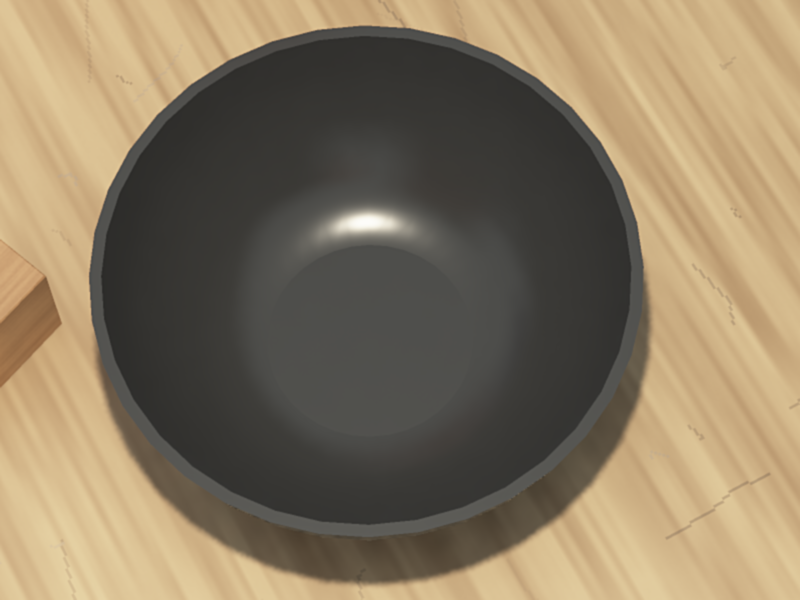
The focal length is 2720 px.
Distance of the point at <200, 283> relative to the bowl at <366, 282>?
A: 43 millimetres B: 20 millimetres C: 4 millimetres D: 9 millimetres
A
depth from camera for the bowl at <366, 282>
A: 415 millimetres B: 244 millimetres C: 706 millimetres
C
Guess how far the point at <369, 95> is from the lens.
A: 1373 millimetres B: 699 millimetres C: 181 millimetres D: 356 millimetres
B
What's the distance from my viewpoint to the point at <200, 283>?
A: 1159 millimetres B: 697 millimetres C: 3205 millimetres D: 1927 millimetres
B
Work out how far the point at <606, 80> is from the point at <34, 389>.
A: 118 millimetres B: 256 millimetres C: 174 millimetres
C
